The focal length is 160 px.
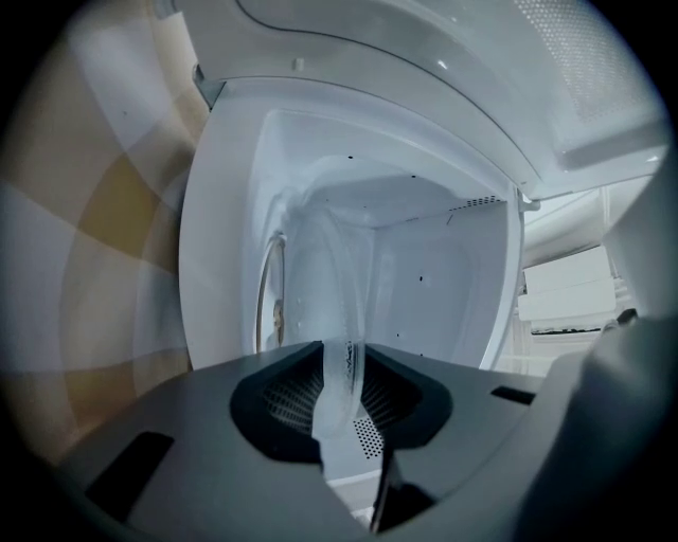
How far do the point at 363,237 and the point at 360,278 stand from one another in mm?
87

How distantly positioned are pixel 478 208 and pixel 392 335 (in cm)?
23.6

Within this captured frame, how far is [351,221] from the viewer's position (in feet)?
0.961

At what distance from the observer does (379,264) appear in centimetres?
32.2

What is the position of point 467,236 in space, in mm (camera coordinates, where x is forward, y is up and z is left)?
(134, 32, -127)

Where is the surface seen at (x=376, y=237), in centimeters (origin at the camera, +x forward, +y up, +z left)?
(32.5, 6.4, -7.5)

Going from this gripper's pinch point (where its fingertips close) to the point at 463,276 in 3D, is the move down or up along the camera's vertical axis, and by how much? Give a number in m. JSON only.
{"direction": "up", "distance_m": 0.045}

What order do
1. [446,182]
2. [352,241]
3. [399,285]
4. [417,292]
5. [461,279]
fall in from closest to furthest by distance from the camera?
[446,182] → [461,279] → [417,292] → [399,285] → [352,241]

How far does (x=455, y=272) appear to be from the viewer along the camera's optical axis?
0.155m

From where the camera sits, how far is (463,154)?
0.219 ft

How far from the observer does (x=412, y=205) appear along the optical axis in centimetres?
18.5

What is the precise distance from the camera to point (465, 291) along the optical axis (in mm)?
138

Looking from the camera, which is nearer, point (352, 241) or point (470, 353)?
point (470, 353)

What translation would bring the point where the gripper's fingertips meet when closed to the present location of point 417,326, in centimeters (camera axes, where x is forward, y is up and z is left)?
(10.4, -3.2, -10.5)

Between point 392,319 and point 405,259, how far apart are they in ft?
0.359

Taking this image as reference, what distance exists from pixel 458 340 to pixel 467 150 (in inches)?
6.65

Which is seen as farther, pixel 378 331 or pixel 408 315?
pixel 378 331

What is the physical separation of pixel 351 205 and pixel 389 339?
0.240m

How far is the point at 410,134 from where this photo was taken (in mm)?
65

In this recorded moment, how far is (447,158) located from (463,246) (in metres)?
0.103

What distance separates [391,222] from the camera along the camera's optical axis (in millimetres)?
266

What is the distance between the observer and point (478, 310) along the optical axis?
0.118m

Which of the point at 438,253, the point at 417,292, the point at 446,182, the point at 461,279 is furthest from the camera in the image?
the point at 417,292

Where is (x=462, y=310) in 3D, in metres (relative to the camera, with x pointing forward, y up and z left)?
(0.139, -0.044, -0.126)

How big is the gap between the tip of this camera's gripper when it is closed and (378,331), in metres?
0.221

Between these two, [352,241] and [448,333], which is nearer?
[448,333]
